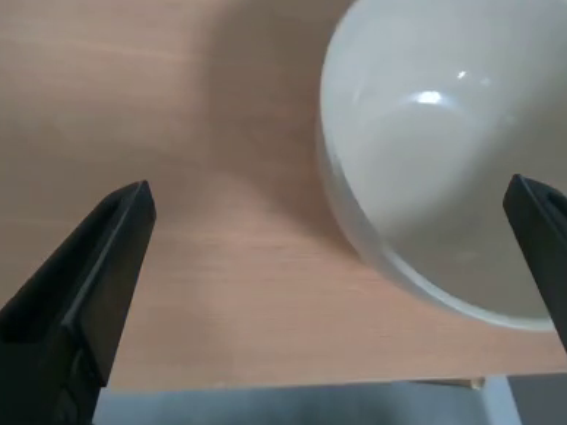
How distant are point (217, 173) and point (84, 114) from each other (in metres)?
0.067

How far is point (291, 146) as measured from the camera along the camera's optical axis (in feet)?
0.783

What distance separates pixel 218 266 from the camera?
216 millimetres

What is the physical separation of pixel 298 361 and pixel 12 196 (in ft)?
0.470

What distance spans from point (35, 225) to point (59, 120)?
0.165ft

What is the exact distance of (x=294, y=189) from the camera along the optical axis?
234mm

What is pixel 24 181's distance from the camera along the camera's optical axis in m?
0.211

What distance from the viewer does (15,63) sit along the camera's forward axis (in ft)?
0.719

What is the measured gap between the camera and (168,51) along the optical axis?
23.8 cm

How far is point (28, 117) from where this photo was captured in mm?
217

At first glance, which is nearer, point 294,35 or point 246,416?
point 294,35

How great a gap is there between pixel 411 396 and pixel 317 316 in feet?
2.720

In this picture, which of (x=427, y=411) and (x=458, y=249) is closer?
(x=458, y=249)

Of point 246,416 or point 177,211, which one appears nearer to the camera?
point 177,211

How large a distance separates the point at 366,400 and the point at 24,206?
852 millimetres

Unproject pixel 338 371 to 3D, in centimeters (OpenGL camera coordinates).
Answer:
(2.5, -7.1, -21.2)

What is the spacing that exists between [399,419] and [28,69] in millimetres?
922

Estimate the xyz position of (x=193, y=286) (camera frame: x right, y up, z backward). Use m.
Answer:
(-0.039, -0.033, -0.210)

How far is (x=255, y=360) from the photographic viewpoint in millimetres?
206

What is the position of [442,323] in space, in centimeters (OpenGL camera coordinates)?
(7.6, -5.3, -22.3)

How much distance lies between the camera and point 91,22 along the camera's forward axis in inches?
9.18
